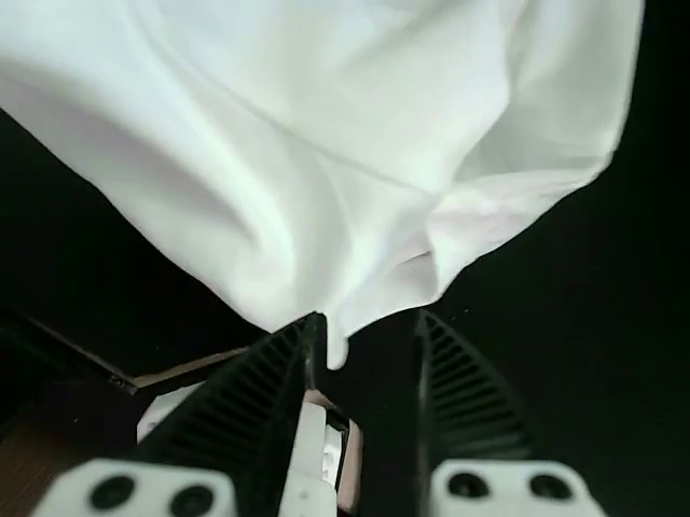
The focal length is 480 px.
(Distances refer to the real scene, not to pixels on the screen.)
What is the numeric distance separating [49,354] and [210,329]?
7.7 cm

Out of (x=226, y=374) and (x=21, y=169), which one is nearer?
(x=226, y=374)

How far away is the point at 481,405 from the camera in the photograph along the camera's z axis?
0.094 metres

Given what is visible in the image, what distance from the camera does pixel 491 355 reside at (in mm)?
247

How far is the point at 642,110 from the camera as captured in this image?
21.1 cm

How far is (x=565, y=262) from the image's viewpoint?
0.764 ft

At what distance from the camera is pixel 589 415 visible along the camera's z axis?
0.855ft

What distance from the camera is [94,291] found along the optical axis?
0.742ft

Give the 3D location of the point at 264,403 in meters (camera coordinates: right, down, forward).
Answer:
(-0.019, 0.030, 0.099)

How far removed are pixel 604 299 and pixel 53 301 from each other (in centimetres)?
26.3

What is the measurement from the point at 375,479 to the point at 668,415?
16.3 centimetres

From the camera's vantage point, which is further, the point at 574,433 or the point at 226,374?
the point at 574,433

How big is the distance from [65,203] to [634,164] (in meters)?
0.252

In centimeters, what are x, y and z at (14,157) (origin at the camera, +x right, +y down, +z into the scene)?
(-14.6, -4.3, 20.6)

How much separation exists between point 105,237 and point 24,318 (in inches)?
2.25

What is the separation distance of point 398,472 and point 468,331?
91mm

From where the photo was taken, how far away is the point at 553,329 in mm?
244

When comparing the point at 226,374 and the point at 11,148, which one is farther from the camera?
the point at 11,148

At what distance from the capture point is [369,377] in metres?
0.248

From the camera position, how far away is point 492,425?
0.090m

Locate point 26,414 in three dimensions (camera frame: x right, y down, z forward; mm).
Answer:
(-165, 77, 241)
